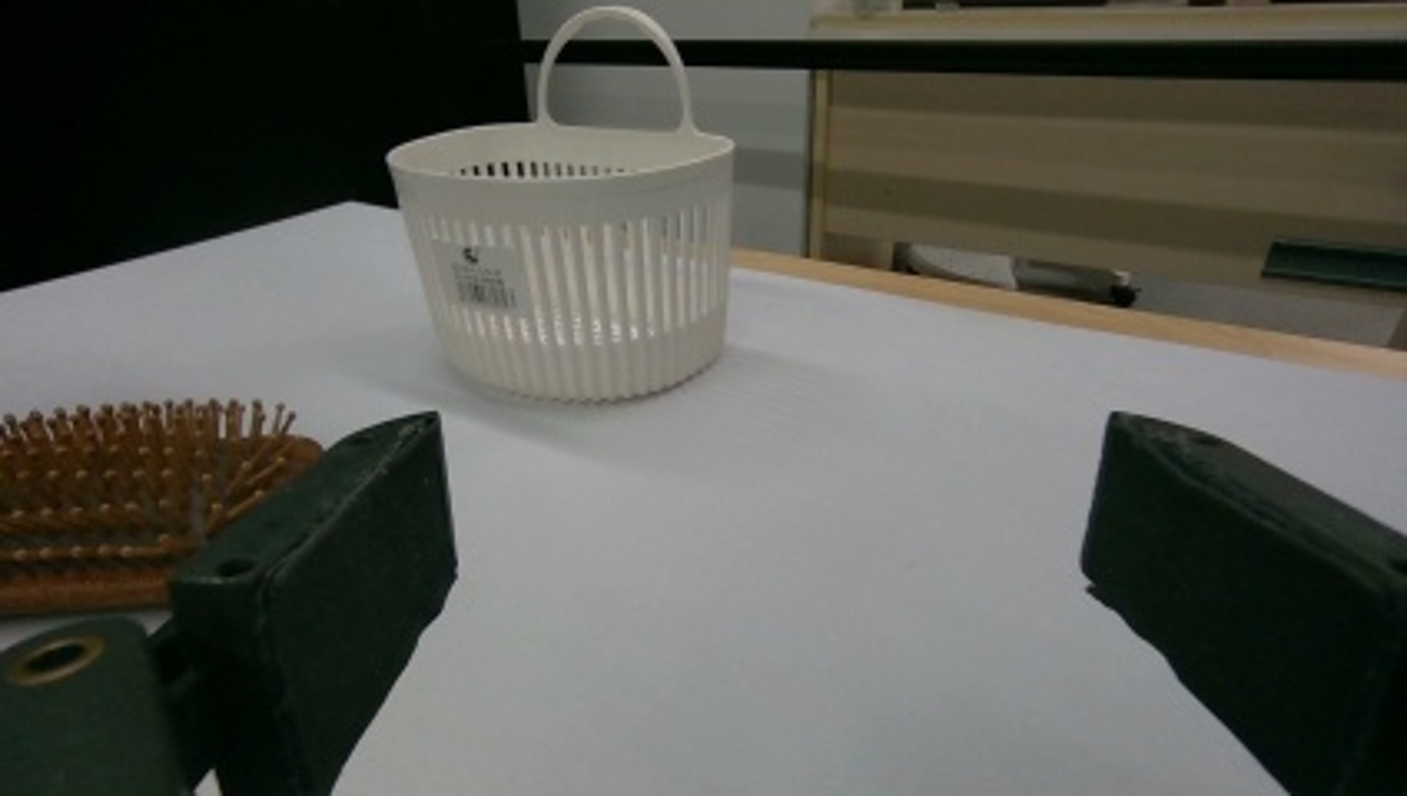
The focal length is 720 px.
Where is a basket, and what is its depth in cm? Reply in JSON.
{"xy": [569, 220], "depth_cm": 27.4}
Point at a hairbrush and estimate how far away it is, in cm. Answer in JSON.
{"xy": [131, 475], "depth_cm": 23.2}
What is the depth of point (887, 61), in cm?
103.6
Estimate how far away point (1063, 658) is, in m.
0.192
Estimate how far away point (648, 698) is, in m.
0.186
